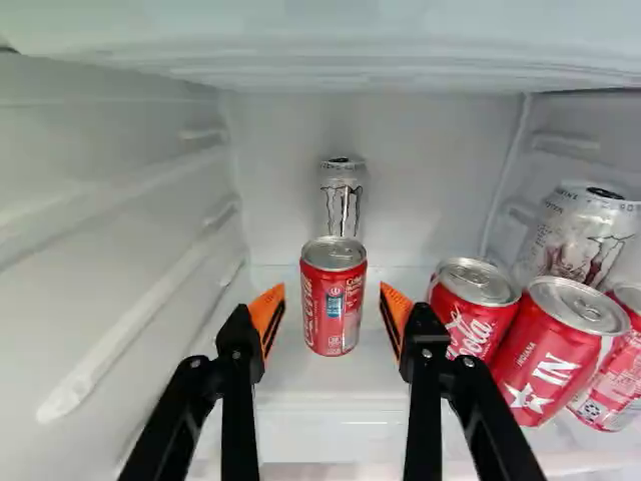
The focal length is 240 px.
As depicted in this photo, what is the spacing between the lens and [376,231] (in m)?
0.359

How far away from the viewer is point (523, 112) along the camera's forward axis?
0.283 metres

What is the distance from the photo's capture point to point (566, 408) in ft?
0.587

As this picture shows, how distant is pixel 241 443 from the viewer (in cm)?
8.5

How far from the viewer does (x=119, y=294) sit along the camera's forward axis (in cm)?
15.3

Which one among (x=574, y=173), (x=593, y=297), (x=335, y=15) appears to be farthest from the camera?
(x=574, y=173)

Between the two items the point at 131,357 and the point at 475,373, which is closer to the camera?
the point at 475,373

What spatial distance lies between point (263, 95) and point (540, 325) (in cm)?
33.8

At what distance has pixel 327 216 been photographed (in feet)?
0.953

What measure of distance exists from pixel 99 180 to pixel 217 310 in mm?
188

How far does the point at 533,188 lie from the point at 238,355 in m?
0.357

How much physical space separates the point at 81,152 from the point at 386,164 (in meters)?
0.289

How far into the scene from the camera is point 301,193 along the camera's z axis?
13.19 inches

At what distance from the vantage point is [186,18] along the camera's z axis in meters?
0.062

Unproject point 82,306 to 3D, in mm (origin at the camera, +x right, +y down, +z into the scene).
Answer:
(-136, 31, 129)

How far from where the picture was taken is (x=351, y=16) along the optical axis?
6.1cm

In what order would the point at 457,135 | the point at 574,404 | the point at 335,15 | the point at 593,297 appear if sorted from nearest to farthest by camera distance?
the point at 335,15
the point at 593,297
the point at 574,404
the point at 457,135

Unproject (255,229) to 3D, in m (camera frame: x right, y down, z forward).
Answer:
(-0.112, -0.030, 0.360)

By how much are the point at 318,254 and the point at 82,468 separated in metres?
0.188

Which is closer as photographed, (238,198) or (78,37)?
(78,37)

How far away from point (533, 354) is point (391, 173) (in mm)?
245

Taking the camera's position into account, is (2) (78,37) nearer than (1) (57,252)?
Yes

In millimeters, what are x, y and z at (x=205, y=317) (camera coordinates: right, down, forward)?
(-138, 74, 264)
